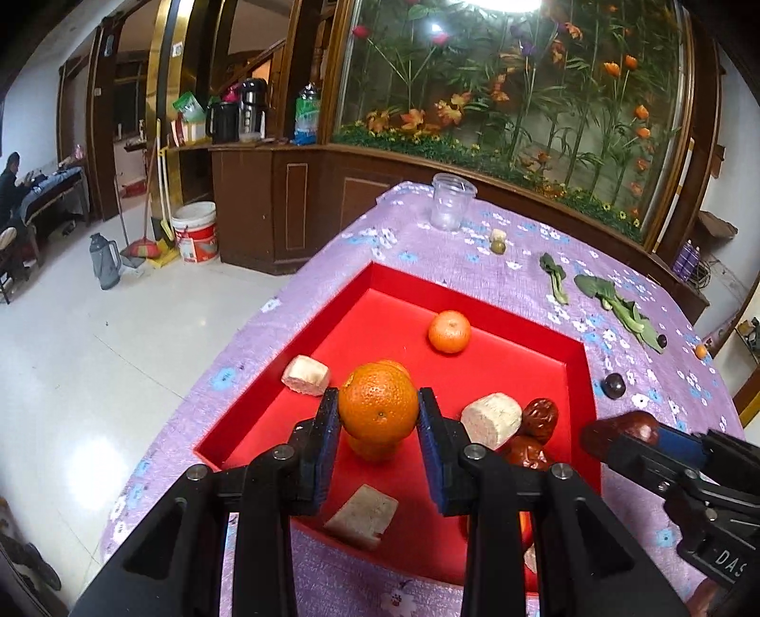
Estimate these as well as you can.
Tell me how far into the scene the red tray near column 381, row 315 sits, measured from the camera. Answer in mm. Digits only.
277
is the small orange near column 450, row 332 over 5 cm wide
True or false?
false
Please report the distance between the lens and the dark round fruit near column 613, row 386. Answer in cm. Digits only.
23
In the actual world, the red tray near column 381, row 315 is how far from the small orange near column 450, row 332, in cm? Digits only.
7
